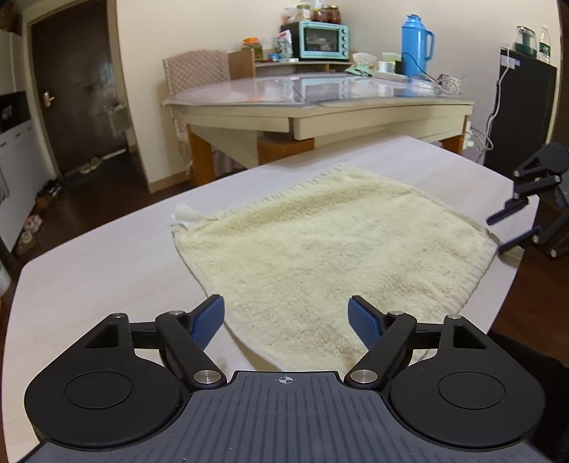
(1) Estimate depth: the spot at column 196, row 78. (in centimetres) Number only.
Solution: 140.1
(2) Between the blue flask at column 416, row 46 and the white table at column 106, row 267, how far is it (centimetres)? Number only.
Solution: 130.7
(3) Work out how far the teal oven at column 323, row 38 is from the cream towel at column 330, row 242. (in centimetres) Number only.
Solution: 192.6
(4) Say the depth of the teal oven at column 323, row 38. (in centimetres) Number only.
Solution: 153.3
